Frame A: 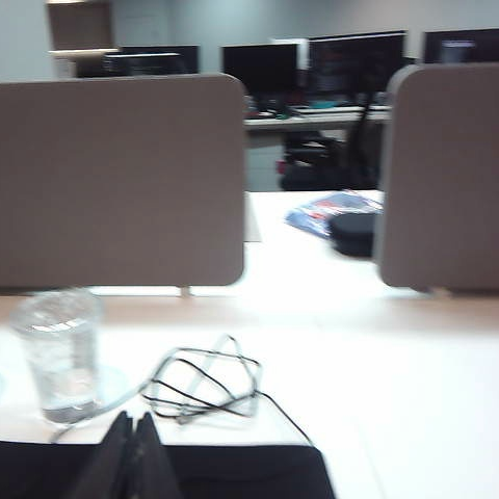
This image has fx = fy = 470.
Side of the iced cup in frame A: left.
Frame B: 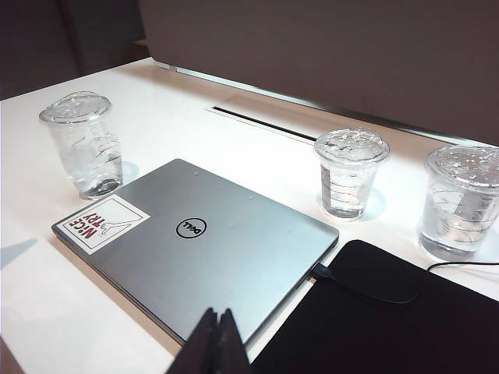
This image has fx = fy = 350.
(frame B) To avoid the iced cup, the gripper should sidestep left.
